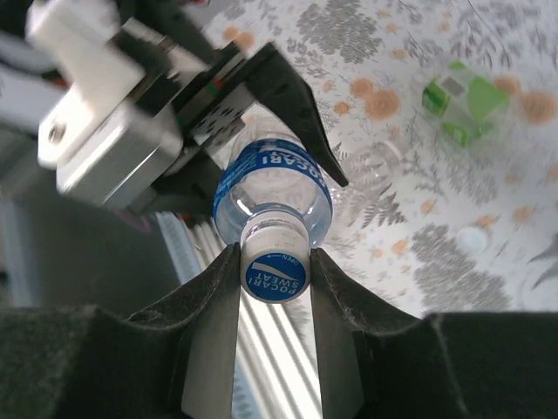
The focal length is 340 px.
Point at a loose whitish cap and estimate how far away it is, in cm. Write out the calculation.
Position in the image: (472, 237)
Edges: (461, 229), (483, 251)
Span in pixels = sqrt((483 - 461)**2 + (251 - 229)**2) = 31 px
True span ~ 3.3 cm
Distance from the camera = focal length * true span / span in pixels = 340 * 3.3 / 31 = 36.2 cm
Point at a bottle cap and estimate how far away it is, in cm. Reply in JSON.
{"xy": [276, 266], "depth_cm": 13.4}
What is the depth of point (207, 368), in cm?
7.7
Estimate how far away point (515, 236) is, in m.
0.367
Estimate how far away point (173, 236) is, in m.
0.557
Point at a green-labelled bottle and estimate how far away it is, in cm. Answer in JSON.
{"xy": [462, 98], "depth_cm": 36.7}
